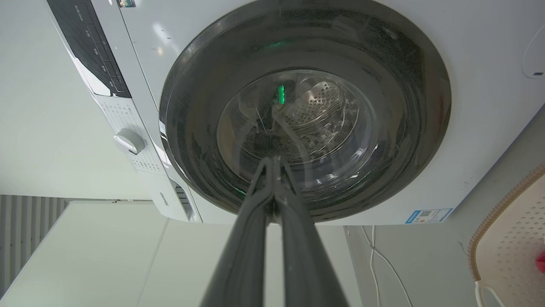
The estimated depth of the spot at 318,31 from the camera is 10.1 in.
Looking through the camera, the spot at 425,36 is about 10.9 in away.
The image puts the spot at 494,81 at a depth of 13.1 in.
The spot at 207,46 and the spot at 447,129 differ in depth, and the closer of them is the spot at 207,46.
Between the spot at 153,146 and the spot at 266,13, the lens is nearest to the spot at 266,13.
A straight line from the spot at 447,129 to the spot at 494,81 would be 4.1 in long.
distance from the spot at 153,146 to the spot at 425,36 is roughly 19.9 in
